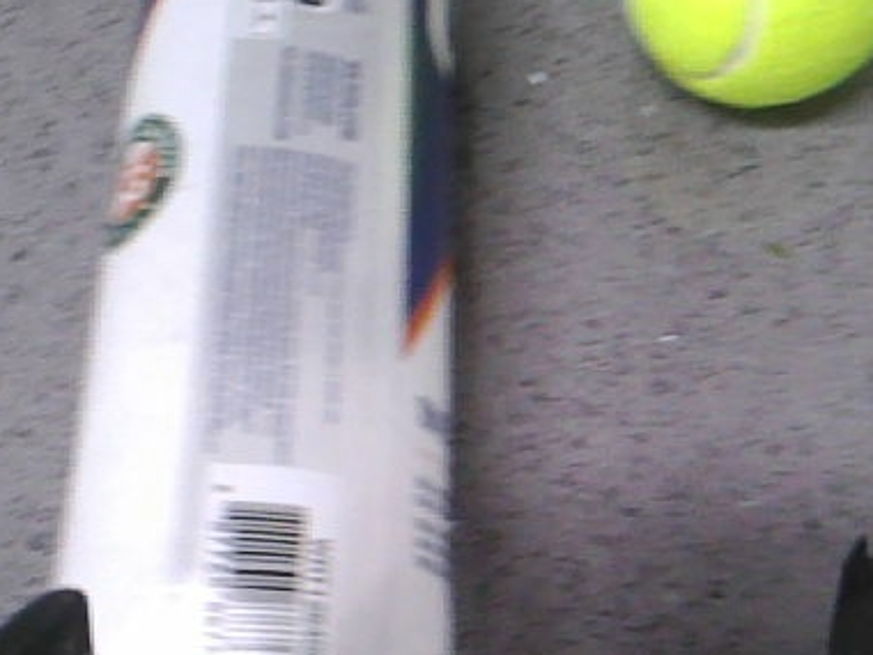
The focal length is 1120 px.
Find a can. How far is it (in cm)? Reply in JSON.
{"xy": [274, 329], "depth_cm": 19.4}
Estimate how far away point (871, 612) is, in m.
0.105
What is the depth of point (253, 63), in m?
0.214
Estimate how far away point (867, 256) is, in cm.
26.7
